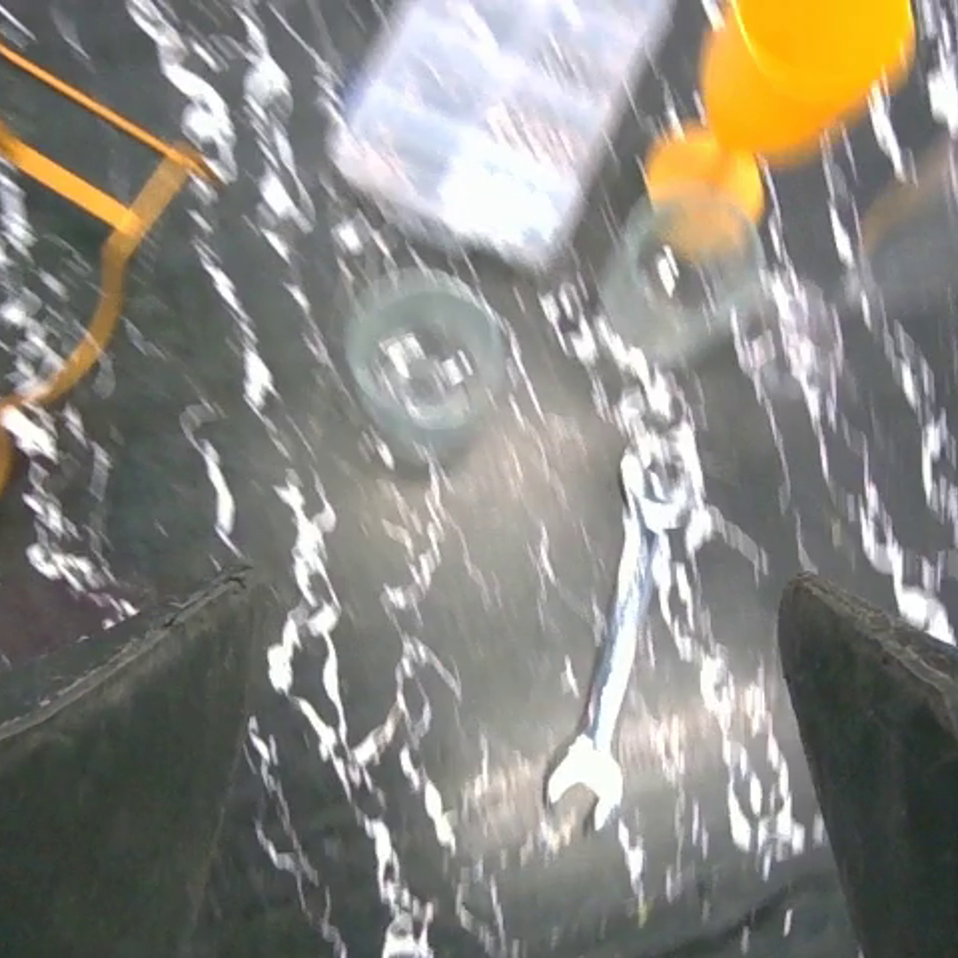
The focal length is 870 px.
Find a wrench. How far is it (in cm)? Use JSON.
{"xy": [657, 499], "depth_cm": 50.6}
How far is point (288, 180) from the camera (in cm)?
50.7
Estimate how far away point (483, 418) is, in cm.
50.4
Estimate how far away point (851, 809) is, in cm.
11.8
